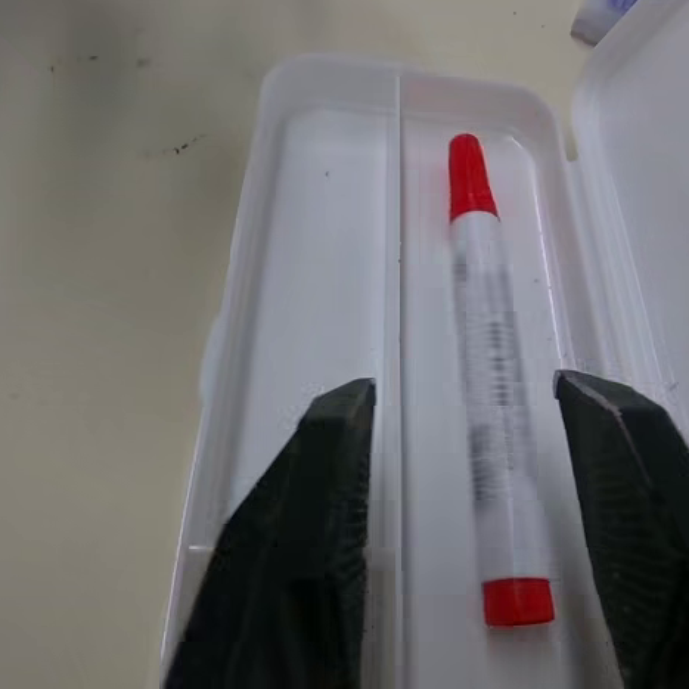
Side to side, the width of the red marker located at <496, 381> is about 14 mm.
In camera coordinates, the red marker located at <496, 381> has a depth of 130 mm.
